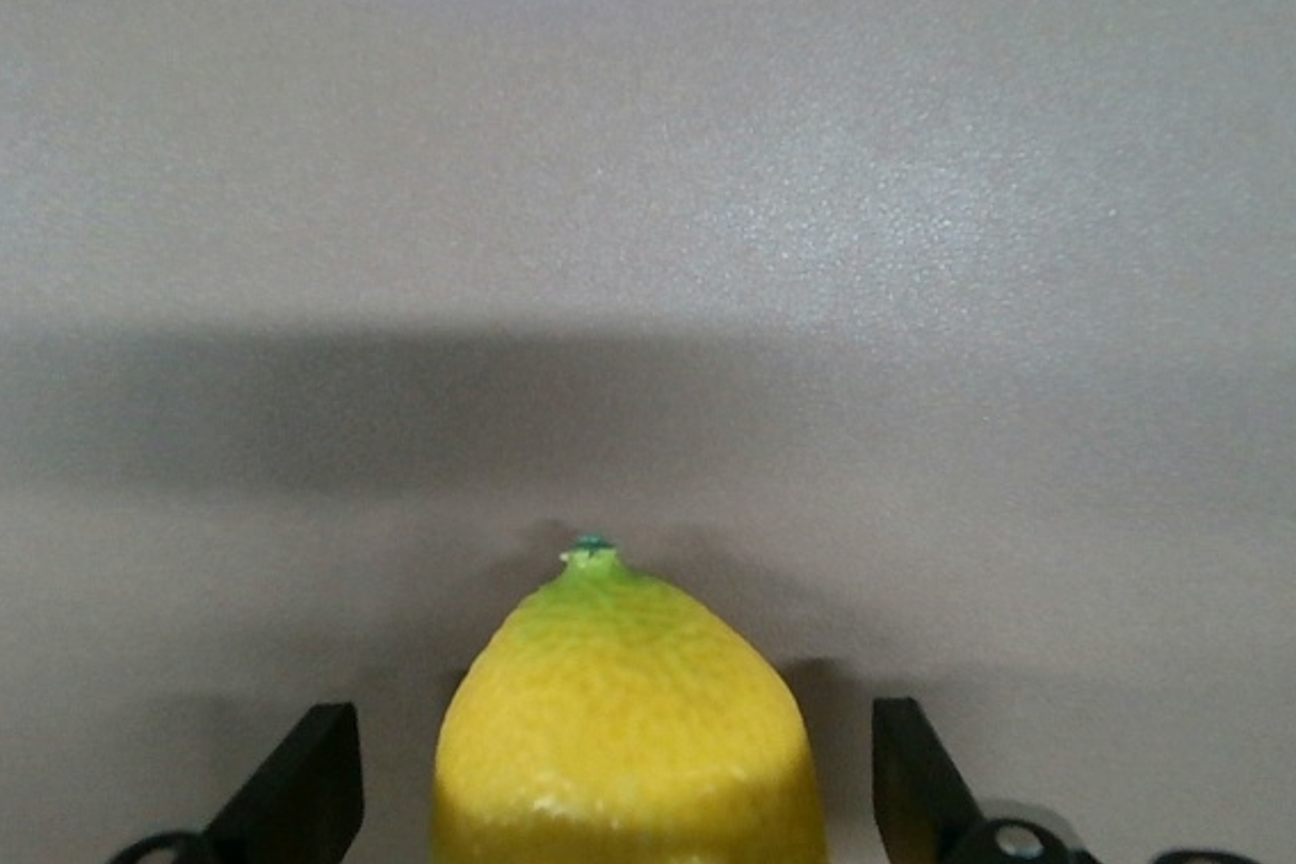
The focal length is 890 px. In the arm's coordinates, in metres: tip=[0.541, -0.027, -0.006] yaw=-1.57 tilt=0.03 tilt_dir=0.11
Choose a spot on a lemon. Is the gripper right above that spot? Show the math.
Lemon: pixel (628, 787)
Spot straight below the gripper: (617, 714)
Gap right in the picture ≈ 0.004 m
Gap up in the picture ≈ 0.011 m, after correcting for the viewing angle (in raw pixels, the point is below the landing spot)
Picture right, in the arm's axes = (cos(yaw), sin(yaw)) = (cos(-1.57), sin(-1.57)) = (0.001, -1.000)
Picture up, in the arm's axes = (-sin(yaw), cos(yaw)) = (1.000, 0.001)
Move = gap right * picture right + gap up * picture up = 0.004 * (0.001, -1.000) + 0.011 * (1.000, 0.001) = (0.011, -0.004) m
New position = tip + move = (0.541, -0.027) + (0.011, -0.004) = (0.552, -0.031) m
Length of the move = sqrt(0.011^2 + (-0.004)^2) = 0.012 m
Lined up (within 0.02 m)? 0.012 < 0.02, so yes
